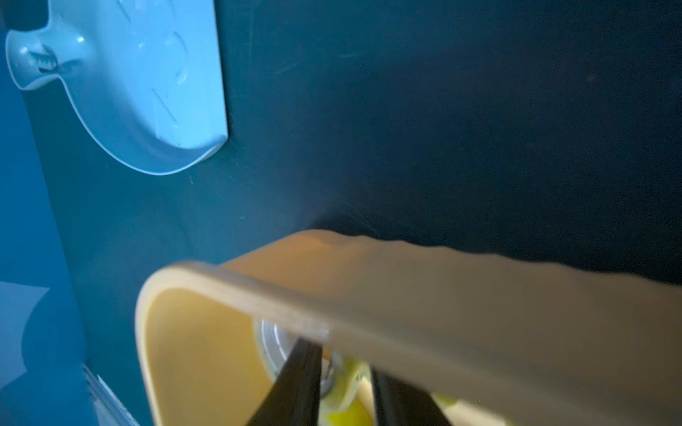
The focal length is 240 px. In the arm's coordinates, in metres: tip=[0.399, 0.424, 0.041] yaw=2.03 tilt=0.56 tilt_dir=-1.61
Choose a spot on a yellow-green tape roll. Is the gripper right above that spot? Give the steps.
Yellow-green tape roll: pixel (343, 394)
Going straight down, the gripper lands at: (363, 311)
Gap right in the image ≈ 0.001 m
Gap up in the image ≈ -0.023 m
Image right, in the arm's axes = (cos(yaw), sin(yaw)) = (cos(2.03), sin(2.03)) = (-0.443, 0.896)
Image up, in the arm's axes = (-sin(yaw), cos(yaw)) = (-0.896, -0.443)
Move = gap right × image right + gap up × image up = 0.001 × (-0.443, 0.896) + (-0.023) × (-0.896, -0.443) = (0.020, 0.011) m
New position = tip + move = (0.399, 0.424) + (0.020, 0.011) = (0.419, 0.435) m
Length of the move = √(0.020² + 0.011²) = 0.023 m
Lined up (within 0.02 m)? 0.023 ≥ 0.02, so no
